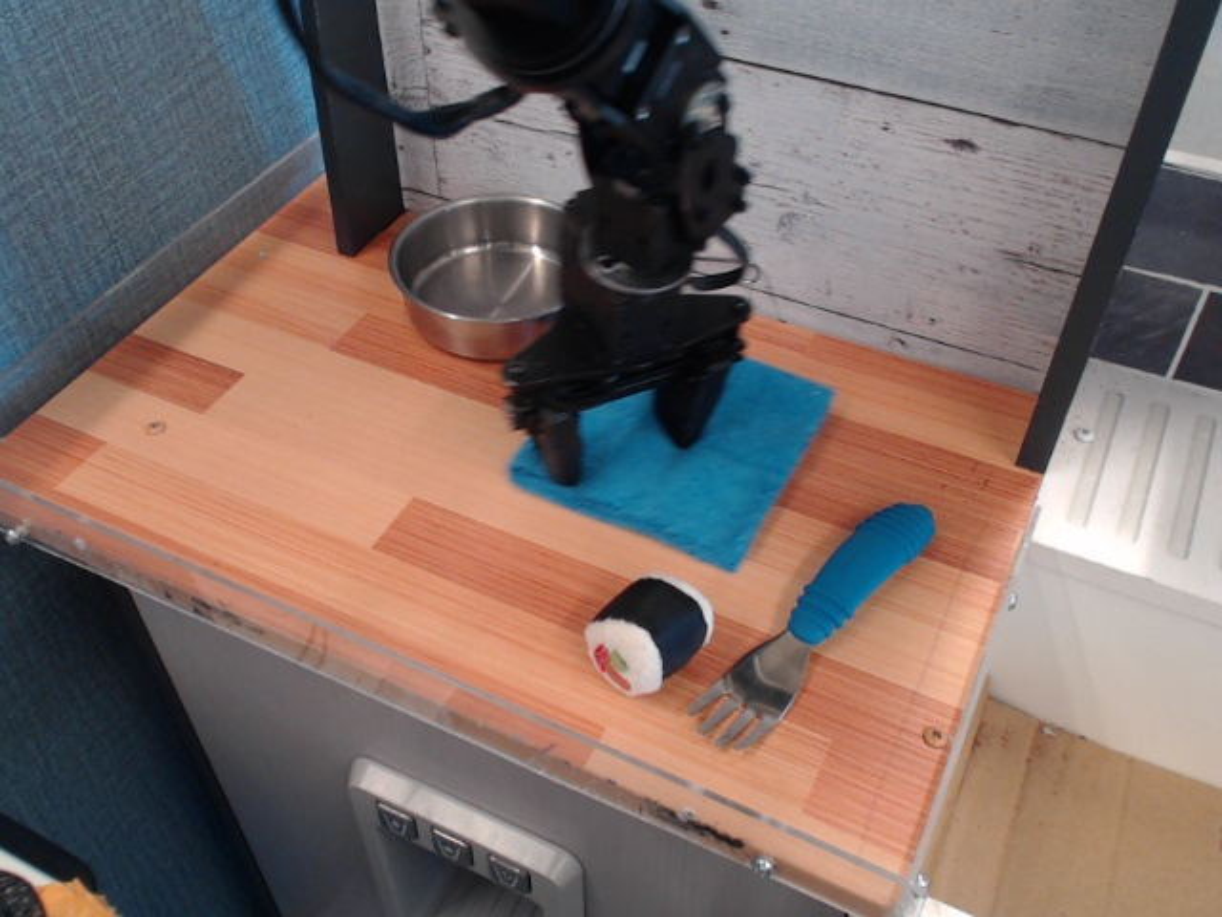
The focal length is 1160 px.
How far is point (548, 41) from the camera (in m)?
0.260
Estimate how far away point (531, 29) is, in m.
0.261
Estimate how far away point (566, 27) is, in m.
0.257
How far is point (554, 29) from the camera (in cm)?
25.8
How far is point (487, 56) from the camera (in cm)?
27.2
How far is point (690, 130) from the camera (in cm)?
33.3
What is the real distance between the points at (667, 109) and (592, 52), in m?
0.056
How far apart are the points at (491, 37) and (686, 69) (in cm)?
7.0
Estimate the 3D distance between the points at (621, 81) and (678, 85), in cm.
1.8
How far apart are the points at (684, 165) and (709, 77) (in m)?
0.028
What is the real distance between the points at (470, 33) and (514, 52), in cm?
1.2
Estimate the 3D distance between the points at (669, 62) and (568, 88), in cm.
3.4
